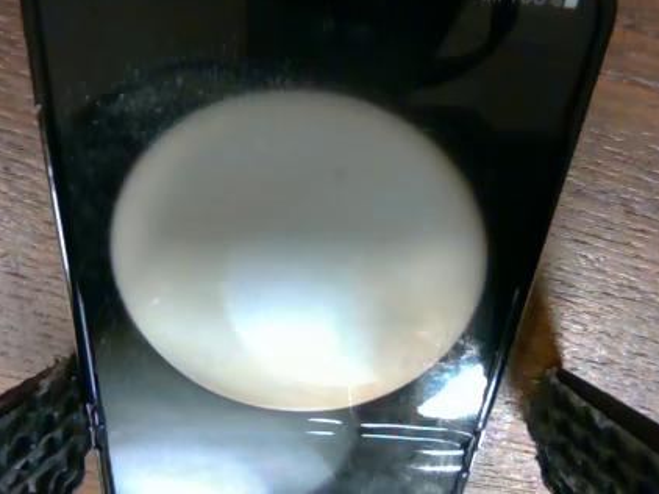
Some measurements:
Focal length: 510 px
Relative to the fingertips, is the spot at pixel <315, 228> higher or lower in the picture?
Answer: higher
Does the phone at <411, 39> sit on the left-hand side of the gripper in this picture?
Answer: no
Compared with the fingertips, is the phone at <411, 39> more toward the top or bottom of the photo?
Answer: top
